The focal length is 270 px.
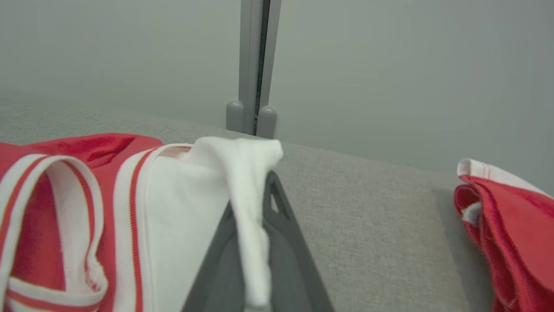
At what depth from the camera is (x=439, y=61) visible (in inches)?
17.23

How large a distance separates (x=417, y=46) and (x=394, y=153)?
8.24 inches

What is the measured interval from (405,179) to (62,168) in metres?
0.271

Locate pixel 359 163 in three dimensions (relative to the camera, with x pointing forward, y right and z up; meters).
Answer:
(0.281, 0.084, -0.008)

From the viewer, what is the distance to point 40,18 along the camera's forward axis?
1.669ft

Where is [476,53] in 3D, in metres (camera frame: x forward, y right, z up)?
(0.421, 0.304, 0.157)

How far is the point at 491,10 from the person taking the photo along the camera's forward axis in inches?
15.09

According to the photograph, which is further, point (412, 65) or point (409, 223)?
point (412, 65)

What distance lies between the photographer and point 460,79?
0.449 metres

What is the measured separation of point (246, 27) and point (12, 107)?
346 mm

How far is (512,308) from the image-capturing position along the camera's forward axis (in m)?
0.139

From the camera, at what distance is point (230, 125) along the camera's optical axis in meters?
0.573

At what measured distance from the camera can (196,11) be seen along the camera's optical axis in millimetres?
453

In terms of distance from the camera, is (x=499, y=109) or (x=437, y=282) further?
(x=499, y=109)

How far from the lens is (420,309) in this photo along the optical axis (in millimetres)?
159

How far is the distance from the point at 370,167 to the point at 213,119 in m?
0.398

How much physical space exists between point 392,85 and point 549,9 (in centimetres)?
21.9

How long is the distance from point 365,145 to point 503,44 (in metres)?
0.263

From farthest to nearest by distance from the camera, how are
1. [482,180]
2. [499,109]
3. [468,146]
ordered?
[468,146] > [499,109] > [482,180]

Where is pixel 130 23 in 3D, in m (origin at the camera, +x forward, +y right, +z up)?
(0.484, -0.276, 0.248)

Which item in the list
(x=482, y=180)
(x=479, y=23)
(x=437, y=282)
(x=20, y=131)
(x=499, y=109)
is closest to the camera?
(x=437, y=282)

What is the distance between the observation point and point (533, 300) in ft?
0.439

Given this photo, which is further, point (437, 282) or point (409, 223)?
point (409, 223)
